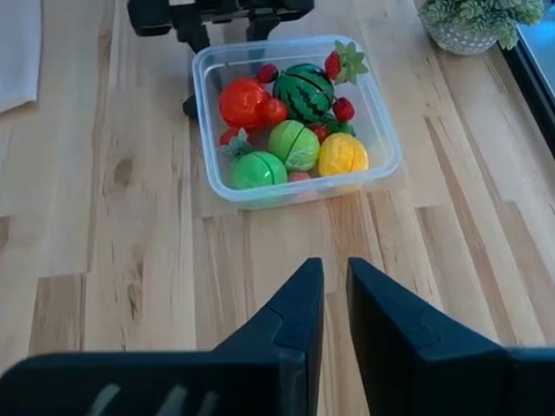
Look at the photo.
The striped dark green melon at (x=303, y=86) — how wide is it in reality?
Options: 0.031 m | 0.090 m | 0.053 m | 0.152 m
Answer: 0.053 m
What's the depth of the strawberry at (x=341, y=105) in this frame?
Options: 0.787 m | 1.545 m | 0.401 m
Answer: 0.401 m
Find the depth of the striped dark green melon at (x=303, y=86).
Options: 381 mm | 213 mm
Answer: 381 mm
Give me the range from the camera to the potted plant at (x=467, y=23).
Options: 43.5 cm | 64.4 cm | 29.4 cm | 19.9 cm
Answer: 43.5 cm
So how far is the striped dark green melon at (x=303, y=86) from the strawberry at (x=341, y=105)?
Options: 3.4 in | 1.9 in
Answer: 1.9 in
